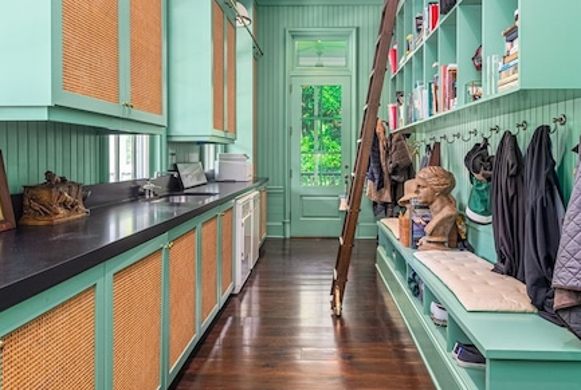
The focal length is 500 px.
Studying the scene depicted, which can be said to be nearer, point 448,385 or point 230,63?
point 448,385

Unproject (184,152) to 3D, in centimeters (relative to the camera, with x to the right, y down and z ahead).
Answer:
(-103, -42, 483)

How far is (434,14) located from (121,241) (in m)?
2.62

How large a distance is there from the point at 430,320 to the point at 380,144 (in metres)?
2.10

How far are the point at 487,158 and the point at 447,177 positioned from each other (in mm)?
335

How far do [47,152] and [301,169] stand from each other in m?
5.02

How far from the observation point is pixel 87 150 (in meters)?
2.76

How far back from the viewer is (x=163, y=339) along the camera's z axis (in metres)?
2.27

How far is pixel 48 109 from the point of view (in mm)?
1713

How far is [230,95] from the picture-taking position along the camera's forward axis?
16.4 feet

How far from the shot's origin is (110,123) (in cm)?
223

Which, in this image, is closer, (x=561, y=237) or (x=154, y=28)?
(x=561, y=237)

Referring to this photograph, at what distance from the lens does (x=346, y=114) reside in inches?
278

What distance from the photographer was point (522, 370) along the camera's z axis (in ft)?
5.76

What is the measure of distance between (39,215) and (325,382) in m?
1.57

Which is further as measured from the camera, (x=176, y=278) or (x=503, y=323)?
(x=176, y=278)

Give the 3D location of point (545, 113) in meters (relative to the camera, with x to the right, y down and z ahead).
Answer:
(1.15, -0.37, 2.21)

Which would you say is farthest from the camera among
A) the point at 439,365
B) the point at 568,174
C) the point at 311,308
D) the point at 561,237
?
the point at 311,308

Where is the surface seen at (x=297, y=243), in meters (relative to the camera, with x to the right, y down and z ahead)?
(0.09, 0.64, 6.75)

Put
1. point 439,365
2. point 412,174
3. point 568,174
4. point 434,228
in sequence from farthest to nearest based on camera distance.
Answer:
1. point 412,174
2. point 434,228
3. point 439,365
4. point 568,174

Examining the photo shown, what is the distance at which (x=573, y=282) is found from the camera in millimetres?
1653

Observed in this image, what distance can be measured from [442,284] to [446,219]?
790mm

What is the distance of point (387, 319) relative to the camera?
11.6 feet
